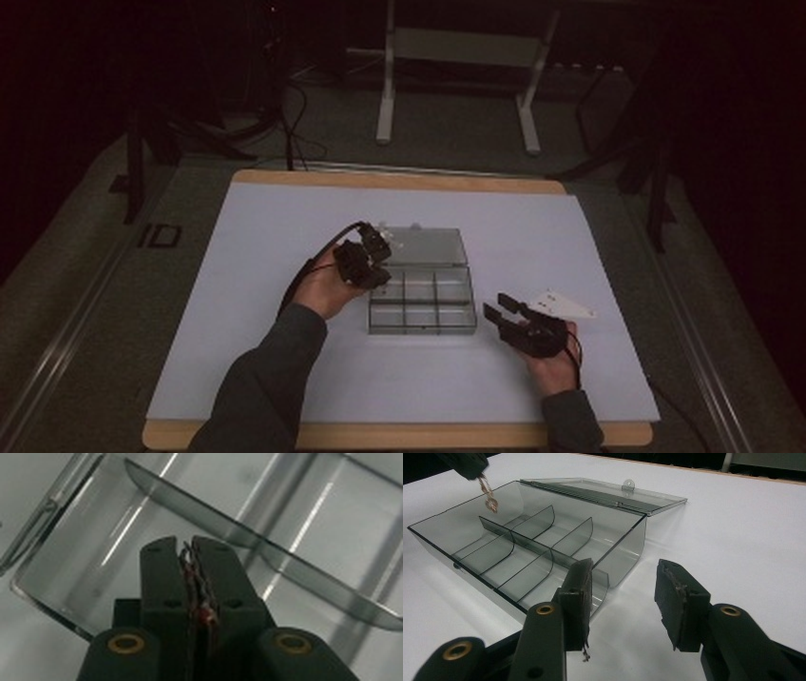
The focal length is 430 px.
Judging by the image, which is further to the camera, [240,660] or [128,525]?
[128,525]

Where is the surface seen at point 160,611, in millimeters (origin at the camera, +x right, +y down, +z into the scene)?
(-8, 8, 78)

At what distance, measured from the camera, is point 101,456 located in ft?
0.465

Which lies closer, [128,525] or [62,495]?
[62,495]

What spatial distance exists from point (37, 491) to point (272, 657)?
0.148 meters

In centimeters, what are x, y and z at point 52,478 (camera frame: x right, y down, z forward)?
(-6.6, -3.9, 18.4)

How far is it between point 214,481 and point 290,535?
0.128 feet

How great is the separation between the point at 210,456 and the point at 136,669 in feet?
0.461

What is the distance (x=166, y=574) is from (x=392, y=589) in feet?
0.415

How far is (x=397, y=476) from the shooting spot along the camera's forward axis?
18.9cm

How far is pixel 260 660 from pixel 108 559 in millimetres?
118

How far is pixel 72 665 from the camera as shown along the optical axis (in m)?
0.170

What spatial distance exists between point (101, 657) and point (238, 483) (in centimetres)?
13.4

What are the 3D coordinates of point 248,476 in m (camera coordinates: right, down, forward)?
(0.019, -0.039, 0.189)

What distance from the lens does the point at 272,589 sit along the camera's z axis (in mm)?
180

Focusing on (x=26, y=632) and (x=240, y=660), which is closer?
(x=240, y=660)

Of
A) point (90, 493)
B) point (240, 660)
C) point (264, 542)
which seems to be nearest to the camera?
point (240, 660)

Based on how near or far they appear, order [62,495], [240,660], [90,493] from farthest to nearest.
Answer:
[90,493], [62,495], [240,660]

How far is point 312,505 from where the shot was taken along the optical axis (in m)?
0.188

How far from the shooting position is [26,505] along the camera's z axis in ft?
0.594

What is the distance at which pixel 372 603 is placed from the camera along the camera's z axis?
0.518 ft

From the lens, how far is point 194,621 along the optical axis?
0.083m

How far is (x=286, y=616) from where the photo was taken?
0.588 feet
